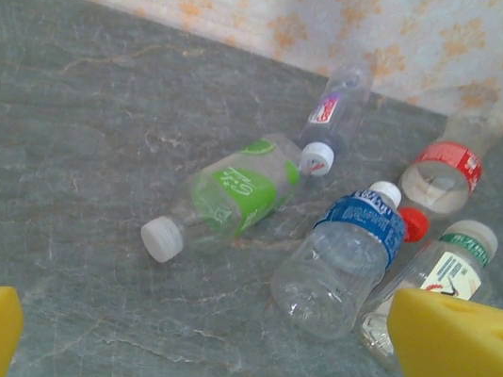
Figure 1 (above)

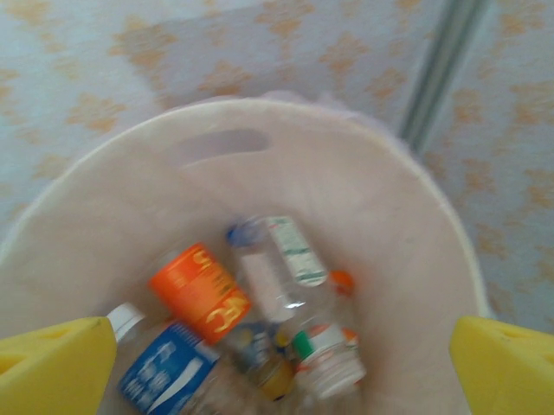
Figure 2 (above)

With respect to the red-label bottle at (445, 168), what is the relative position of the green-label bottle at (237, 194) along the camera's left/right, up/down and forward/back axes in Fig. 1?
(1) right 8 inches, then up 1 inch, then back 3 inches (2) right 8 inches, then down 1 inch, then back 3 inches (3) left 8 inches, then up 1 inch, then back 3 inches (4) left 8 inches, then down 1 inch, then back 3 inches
(4) left 8 inches, then down 1 inch, then back 3 inches
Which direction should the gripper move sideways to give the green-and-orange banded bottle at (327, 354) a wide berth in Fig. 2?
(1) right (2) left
(2) left
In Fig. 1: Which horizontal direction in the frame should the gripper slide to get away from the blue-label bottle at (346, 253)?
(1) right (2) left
(2) left
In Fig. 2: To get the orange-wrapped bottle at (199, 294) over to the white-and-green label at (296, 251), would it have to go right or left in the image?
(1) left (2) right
(2) right
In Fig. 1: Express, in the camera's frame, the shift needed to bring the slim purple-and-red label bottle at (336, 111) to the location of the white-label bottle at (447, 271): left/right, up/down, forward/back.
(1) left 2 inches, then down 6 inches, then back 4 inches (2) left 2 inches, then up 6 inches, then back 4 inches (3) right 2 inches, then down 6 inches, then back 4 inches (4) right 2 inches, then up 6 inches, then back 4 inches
(3) right 2 inches, then down 6 inches, then back 4 inches
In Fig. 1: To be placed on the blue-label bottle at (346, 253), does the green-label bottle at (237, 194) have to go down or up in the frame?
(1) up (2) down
(2) down
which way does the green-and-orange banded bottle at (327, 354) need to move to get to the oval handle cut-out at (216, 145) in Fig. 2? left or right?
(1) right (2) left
(2) left
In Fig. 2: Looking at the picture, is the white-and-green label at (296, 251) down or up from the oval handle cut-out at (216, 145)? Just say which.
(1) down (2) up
(1) down
